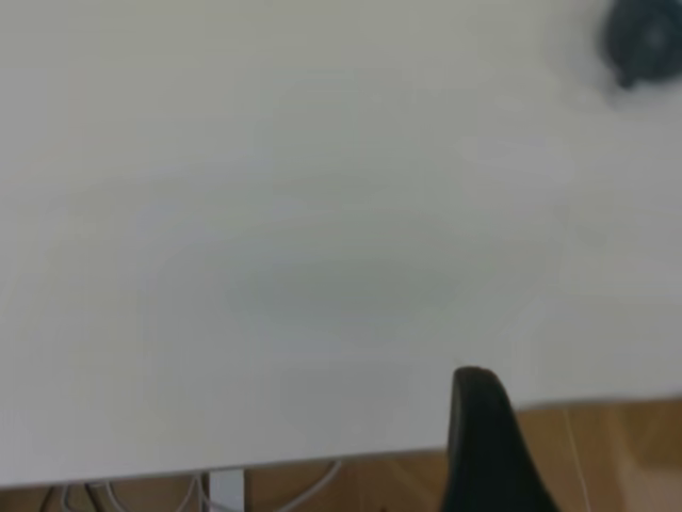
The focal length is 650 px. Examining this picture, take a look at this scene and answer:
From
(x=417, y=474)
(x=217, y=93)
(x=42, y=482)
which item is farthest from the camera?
(x=417, y=474)

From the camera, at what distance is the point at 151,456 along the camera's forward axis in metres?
0.420

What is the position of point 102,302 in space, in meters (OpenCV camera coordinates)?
(-0.172, 0.027, 0.461)

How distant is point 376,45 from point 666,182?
0.837 ft

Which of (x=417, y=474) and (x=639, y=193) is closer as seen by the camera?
(x=639, y=193)

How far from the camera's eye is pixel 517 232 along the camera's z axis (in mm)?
484

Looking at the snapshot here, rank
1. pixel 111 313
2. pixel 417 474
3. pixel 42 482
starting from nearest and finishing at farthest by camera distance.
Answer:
pixel 42 482 < pixel 111 313 < pixel 417 474

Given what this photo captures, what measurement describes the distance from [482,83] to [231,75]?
0.205m

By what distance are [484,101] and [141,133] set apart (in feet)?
0.899

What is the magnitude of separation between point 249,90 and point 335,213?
13.2 centimetres

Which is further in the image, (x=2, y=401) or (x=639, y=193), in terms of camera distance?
(x=639, y=193)

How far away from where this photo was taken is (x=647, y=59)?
19.96 inches

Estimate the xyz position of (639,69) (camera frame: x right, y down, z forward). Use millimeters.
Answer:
(228, -152, 515)

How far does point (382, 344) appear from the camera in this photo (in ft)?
1.478

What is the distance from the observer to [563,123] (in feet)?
1.712

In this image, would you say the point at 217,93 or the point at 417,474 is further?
the point at 417,474

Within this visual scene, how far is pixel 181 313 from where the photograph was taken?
0.458 m

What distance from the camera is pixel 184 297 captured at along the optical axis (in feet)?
1.518

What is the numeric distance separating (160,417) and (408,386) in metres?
0.165

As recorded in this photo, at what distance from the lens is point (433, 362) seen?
1.462 ft

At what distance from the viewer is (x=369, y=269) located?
47.2 cm

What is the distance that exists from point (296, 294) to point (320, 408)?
82 millimetres

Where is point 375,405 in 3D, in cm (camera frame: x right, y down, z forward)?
(1.8, 9.5, 43.4)
